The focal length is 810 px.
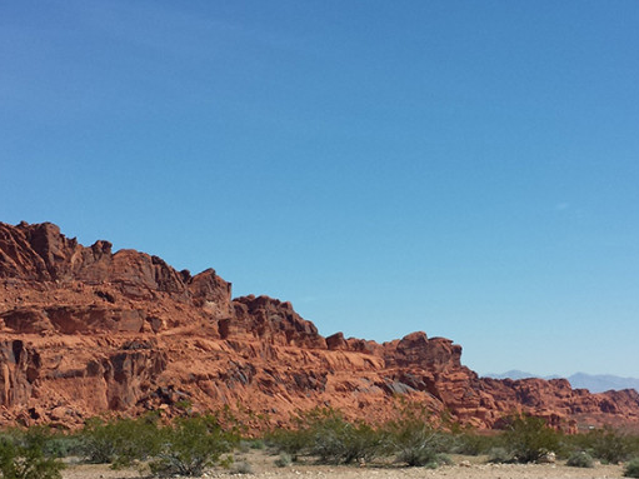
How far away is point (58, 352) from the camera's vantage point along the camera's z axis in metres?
69.6

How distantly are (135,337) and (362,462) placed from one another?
51.1 metres

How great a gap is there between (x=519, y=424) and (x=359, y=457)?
7842 millimetres

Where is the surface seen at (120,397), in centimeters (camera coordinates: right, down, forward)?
(-1641, 1309, 6805)

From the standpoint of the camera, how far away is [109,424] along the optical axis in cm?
3245

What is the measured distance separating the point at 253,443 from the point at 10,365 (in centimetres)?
3220

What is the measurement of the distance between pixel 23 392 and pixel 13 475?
51897 mm

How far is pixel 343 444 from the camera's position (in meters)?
30.4

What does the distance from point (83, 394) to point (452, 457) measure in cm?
4146

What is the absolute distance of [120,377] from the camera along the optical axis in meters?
69.6

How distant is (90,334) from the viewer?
251ft

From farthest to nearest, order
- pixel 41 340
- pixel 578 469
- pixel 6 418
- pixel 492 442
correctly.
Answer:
pixel 41 340 > pixel 6 418 > pixel 492 442 > pixel 578 469

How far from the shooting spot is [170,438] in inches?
1053

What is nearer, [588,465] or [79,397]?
[588,465]

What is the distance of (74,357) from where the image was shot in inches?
2735

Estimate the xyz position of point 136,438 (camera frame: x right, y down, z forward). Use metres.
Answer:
(-6.52, 7.14, 29.41)

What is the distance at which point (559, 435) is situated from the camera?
34396mm

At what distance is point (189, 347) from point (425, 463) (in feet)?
175

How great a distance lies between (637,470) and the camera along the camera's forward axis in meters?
26.7

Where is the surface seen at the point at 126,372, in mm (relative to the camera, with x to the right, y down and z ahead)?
(-16341, 11320, 69924)

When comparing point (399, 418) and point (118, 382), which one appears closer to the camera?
point (399, 418)

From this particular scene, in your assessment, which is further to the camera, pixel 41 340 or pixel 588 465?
pixel 41 340

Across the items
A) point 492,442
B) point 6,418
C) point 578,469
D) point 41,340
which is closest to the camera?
point 578,469
